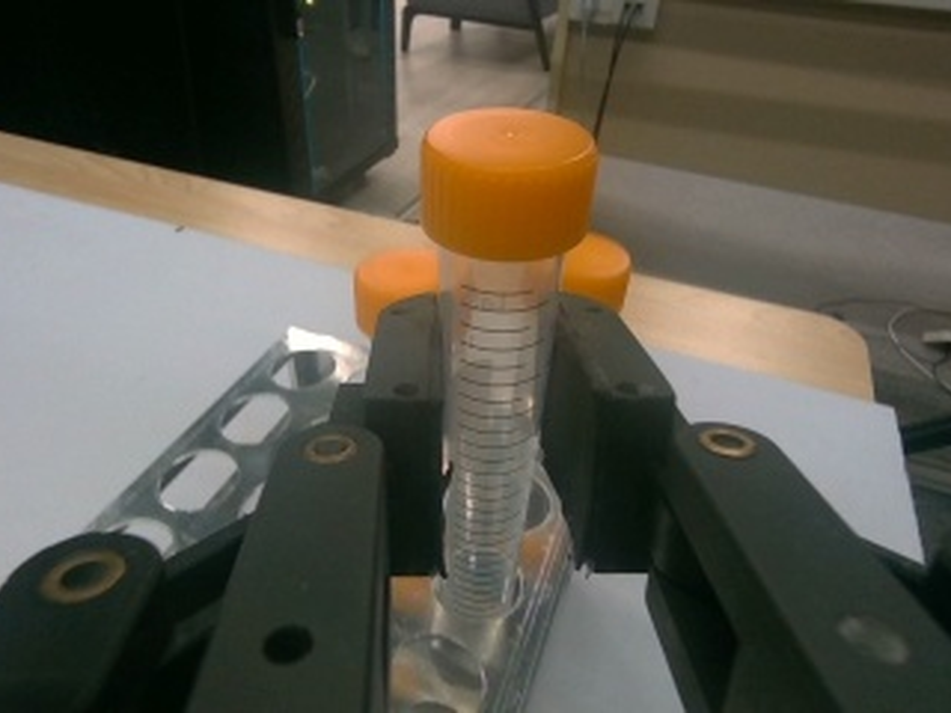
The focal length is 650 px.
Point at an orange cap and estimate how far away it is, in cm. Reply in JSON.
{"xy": [509, 158], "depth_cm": 6.4}
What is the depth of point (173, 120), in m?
1.383
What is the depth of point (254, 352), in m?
0.310
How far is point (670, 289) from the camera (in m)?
0.397
